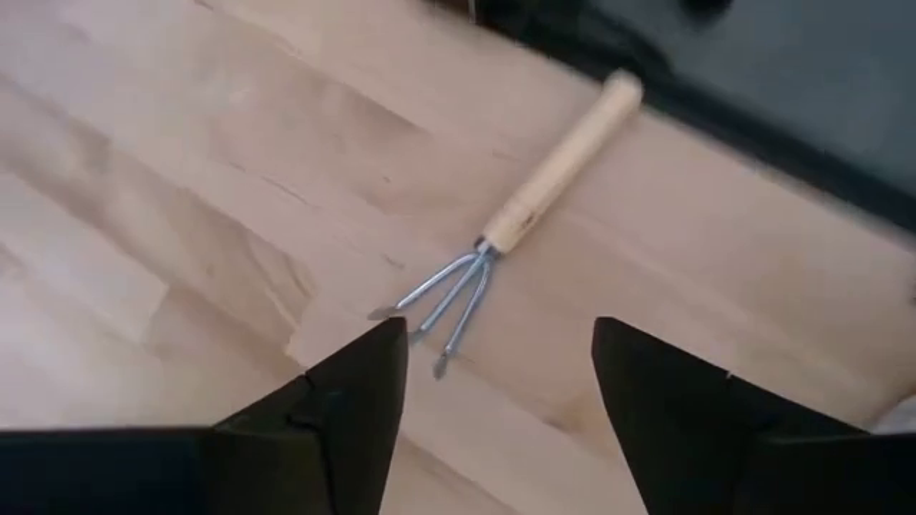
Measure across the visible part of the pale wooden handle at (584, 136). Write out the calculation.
Real span ≈ 10.2 cm
Edges: (489, 244), (636, 78)
Apparent span = sqrt((636 - 489)^2 + (244 - 78)^2) = 222 px
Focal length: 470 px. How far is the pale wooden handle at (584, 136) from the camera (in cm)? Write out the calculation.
Depth = focal length * real span / apparent span = 470 * 10.2 / 222 = 21.6 cm
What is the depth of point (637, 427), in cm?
8.5
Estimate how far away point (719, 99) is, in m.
0.209
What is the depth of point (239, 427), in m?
0.061
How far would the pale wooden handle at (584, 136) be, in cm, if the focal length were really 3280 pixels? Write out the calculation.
Depth = focal length * real span / apparent span = 3280 * 10.2 / 222 = 150.7 cm
